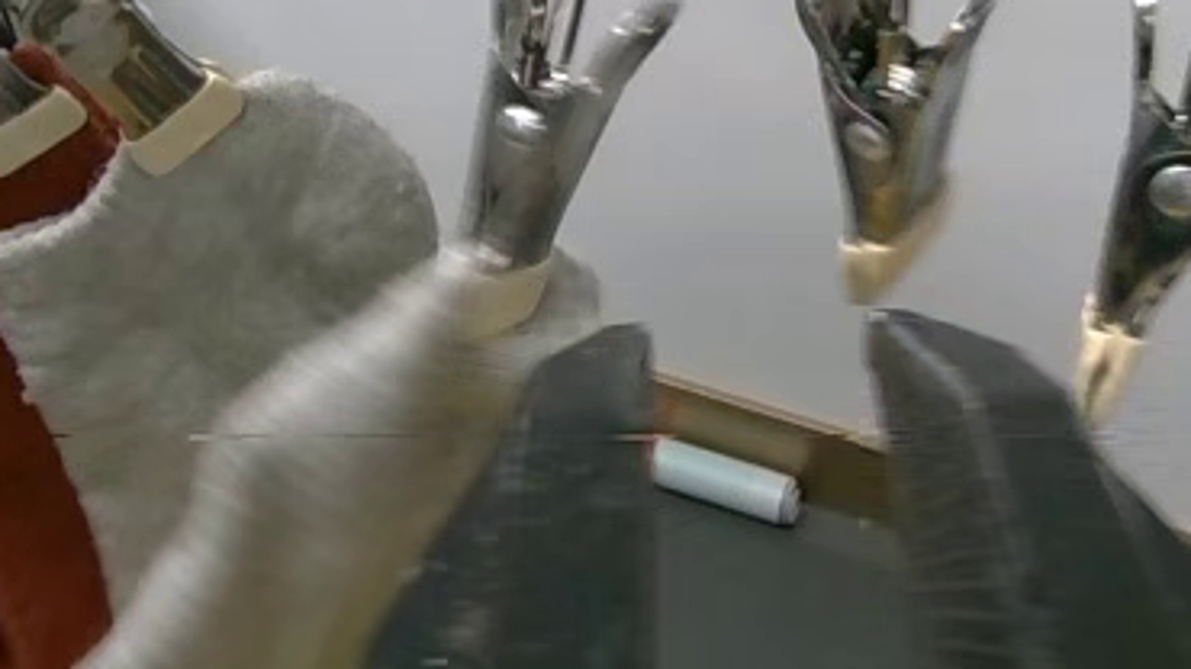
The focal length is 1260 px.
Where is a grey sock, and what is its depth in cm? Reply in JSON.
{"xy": [143, 303], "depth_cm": 23.1}
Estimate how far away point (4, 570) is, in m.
0.261
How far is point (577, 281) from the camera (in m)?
0.180
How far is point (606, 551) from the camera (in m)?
0.071
